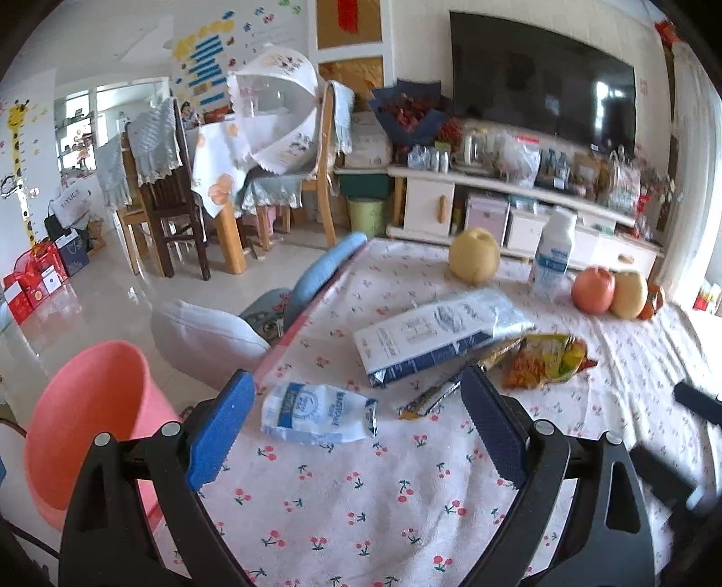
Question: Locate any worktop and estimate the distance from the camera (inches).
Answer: (x=406, y=497), 6.2 inches

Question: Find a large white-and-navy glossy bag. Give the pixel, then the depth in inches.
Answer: (x=433, y=334), 9.6 inches

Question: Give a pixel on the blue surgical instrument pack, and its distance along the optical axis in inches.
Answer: Not visible.

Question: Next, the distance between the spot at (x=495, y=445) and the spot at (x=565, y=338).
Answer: 7.7 inches.

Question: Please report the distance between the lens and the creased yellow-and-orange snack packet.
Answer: 8.4 inches.

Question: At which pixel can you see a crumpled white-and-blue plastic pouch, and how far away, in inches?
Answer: (x=316, y=413), 7.9 inches

